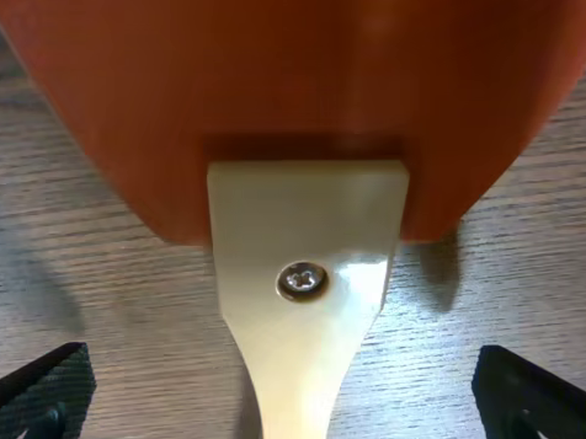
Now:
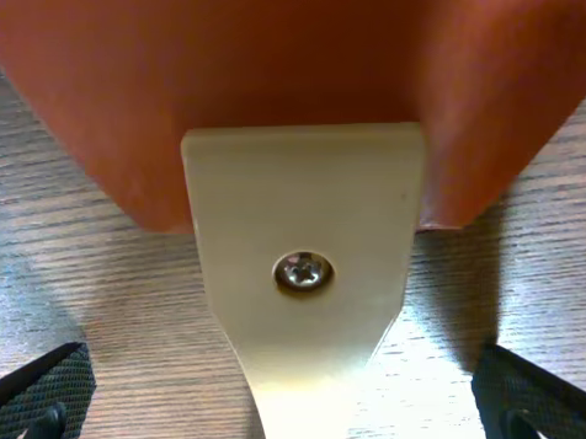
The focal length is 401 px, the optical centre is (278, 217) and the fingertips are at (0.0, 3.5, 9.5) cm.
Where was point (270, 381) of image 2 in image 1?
[269, 373]
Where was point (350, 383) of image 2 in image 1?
[337, 373]
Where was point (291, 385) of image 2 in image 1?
[287, 376]
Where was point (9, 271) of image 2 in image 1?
[24, 276]
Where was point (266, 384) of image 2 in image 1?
[266, 376]
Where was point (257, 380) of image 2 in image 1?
[259, 374]
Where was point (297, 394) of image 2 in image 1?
[292, 383]
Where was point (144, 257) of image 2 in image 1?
[154, 263]
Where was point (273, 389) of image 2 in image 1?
[272, 380]
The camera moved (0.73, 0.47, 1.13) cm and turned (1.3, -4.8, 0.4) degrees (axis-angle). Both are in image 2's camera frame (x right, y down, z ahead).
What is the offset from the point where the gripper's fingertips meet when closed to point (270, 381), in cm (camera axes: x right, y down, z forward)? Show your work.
Match in image 1: (269, 373)
Lens distortion: small
Corrected for the turn = (269, 373) rotated by (-1.3, 4.8, -0.4) degrees = (304, 384)
Shift in x = 304 - 270 = 34 px
Pixels from centre = 304 - 278 = 26 px
Depth = (focal length × move right - pixels from centre × move ahead) / shift = (401 × 0.73 - 26 × 1.13) / 34 = (292.73 - 29.38) / 34 = 263.35 / 34 = 7.7 cm
Right of the camera = (x - centre x) × depth / focal length = (270 - 278) × 7.7 / 401 = -0.2 cm
Down from the camera = (y - centre y) × depth / focal length = (381 - 217) × 7.7 / 401 = 3.1 cm
From the fingertips = (right, down, depth) - fingertips = (-0.2, 3.1, 7.7) - (0.0, 3.5, 9.5) = (-0.2, -0.4, -1.8) cm
Would closing now pinch that exact spot? yes
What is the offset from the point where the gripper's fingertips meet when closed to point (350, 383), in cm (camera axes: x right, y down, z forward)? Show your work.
Match in image 1: (337, 373)
Lens distortion: small
Corrected for the turn = (337, 373) rotated by (-1.3, 4.8, -0.4) degrees = (374, 386)
Shift in x = 374 - 350 = 24 px
Pixels from centre = 374 - 278 = 96 px
Depth = (focal length × move right - pixels from centre × move ahead) / shift = (401 × 0.73 - 96 × 1.13) / 24 = (292.73 - 108.48) / 24 = 184.25 / 24 = 7.7 cm
Right of the camera = (x - centre x) × depth / focal length = (350 - 278) × 7.7 / 401 = 1.4 cm
Down from the camera = (y - centre y) × depth / focal length = (383 - 217) × 7.7 / 401 = 3.2 cm
From the fingertips = (right, down, depth) - fingertips = (1.4, 3.2, 7.7) - (0.0, 3.5, 9.5) = (1.4, -0.3, -1.8) cm
Would closing now pinch that exact spot? yes
